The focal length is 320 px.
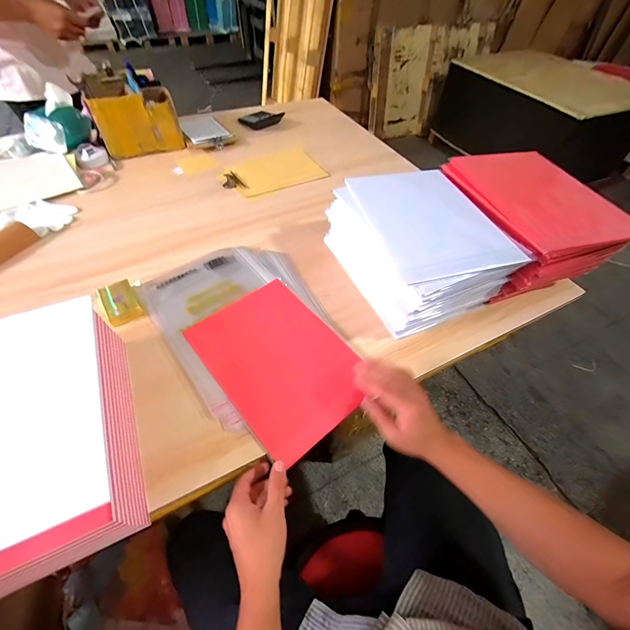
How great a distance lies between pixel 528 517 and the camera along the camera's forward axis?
0.376m

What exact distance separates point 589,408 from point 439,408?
2.238 ft

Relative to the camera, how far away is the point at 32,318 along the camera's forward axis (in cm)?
43.1

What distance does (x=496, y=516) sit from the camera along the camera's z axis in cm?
39.7

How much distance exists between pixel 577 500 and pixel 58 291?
5.581 ft

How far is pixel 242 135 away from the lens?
104.9 centimetres

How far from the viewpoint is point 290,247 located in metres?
0.723

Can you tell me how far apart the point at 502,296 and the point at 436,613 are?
0.505m

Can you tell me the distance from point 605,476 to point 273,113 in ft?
5.954

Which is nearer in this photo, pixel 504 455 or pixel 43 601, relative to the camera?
pixel 43 601

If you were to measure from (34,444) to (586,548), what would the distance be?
63.2cm

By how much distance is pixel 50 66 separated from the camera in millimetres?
1026

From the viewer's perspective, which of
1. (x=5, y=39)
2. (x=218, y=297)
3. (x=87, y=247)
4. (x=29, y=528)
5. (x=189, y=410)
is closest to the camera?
(x=29, y=528)

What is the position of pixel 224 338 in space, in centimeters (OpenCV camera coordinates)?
(-15.2, 3.9, 53.1)

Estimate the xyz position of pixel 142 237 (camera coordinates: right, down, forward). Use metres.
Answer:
(-0.412, -0.185, 0.756)

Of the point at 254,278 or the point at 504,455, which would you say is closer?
the point at 254,278

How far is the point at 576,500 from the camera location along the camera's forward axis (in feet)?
3.724

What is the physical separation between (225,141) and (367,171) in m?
0.465

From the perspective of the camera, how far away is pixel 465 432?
1269 millimetres

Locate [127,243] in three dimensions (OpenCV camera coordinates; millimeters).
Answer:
(-440, -168, 742)

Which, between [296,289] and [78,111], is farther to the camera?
[78,111]

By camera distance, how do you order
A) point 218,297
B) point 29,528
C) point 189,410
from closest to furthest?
point 29,528 → point 189,410 → point 218,297

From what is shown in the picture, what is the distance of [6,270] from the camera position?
646mm
